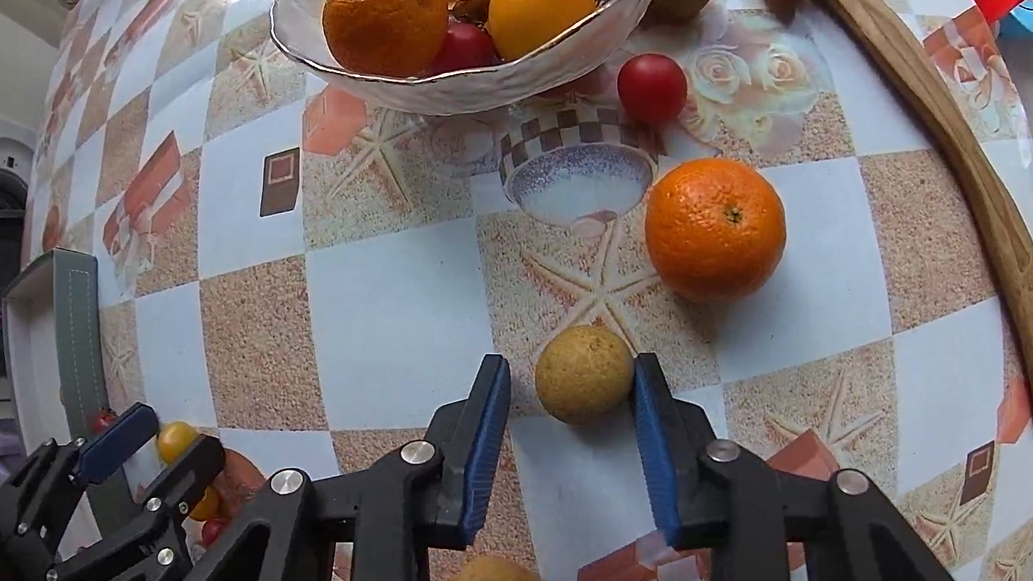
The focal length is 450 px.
- Width of the tan longan please. A rough figure will do.
- 3cm
- Determine the distance from the tan longan seen at (x=584, y=373) to the orange seen at (x=714, y=227). A rough figure will do.
- 5cm
